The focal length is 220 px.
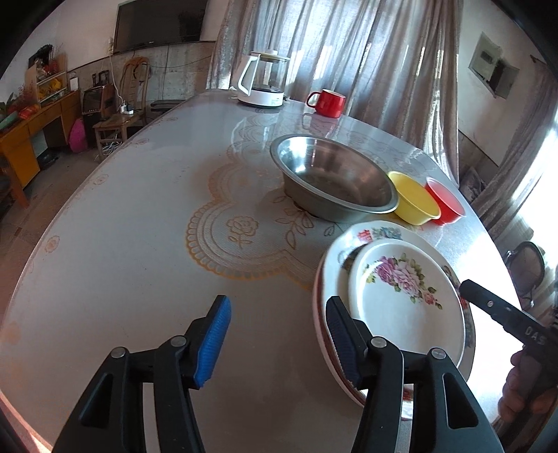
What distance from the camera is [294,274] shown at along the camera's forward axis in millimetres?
200

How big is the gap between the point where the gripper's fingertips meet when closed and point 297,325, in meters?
0.053

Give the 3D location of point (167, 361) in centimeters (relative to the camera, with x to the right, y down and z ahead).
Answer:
(-4.0, 4.3, 6.2)

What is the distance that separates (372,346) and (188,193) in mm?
240

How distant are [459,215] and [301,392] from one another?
1.287ft

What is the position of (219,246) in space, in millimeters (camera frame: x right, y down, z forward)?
(-55, 3, 200)

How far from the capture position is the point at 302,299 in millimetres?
184

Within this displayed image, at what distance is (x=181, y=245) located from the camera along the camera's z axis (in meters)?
0.191

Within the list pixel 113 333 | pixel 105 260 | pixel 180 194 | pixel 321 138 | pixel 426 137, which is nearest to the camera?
pixel 113 333

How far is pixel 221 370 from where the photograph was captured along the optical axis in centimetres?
13.2

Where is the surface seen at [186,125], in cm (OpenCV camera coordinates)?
(-18.7, -24.3, 36.4)

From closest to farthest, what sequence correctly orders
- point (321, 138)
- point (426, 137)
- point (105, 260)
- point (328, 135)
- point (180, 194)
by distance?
point (105, 260) < point (180, 194) < point (321, 138) < point (328, 135) < point (426, 137)

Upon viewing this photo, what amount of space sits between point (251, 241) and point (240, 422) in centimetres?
16.4

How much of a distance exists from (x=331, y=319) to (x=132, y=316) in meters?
0.151

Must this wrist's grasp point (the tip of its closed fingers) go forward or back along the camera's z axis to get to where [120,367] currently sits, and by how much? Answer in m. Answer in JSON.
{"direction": "back", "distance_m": 0.078}

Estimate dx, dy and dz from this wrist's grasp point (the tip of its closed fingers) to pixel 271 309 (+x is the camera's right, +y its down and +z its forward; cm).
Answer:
(-0.5, 2.0, 4.2)

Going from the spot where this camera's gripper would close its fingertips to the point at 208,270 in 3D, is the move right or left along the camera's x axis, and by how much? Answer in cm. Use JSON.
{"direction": "left", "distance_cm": 6.1}

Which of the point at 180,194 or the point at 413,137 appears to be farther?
the point at 413,137

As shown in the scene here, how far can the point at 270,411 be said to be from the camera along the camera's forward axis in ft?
0.391

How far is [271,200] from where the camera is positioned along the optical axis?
0.259 meters

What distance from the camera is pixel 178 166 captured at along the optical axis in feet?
0.880

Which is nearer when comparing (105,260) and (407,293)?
(105,260)

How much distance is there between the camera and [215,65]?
124.5 cm

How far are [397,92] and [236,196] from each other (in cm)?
181.1

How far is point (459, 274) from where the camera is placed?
0.866 feet

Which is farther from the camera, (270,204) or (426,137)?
(426,137)

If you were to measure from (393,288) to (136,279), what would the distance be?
0.244 meters
